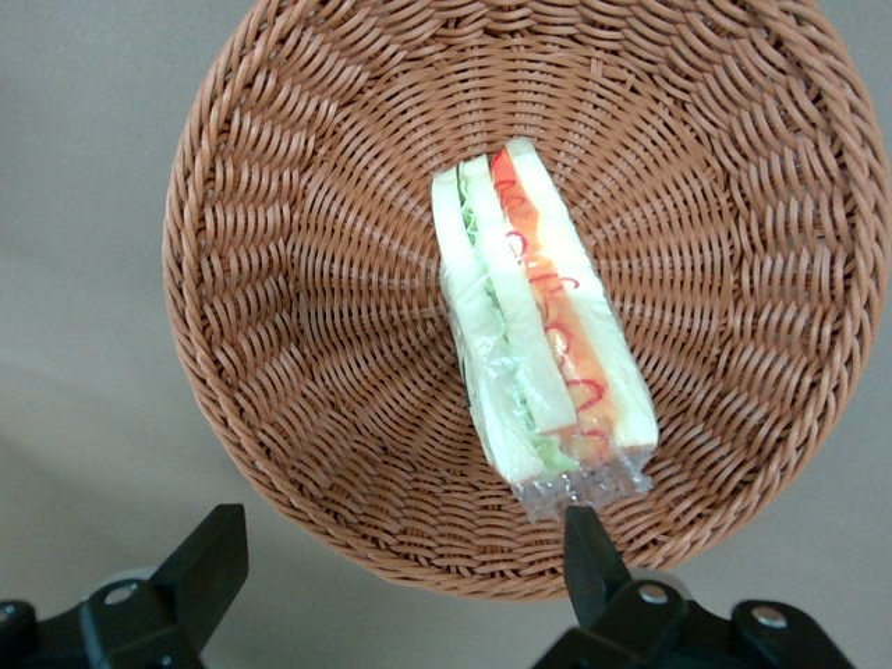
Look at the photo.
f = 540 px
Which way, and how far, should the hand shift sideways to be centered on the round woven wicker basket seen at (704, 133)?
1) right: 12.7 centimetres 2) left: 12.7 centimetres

1) right: 12.7 centimetres

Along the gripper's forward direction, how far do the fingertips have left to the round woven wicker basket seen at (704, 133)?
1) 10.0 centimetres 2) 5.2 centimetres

1) 10.0 centimetres

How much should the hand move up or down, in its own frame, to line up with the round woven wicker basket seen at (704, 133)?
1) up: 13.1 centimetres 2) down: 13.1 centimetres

1) up: 13.1 centimetres

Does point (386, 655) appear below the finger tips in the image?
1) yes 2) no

1) yes

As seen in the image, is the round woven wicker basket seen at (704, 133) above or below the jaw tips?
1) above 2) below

1) above

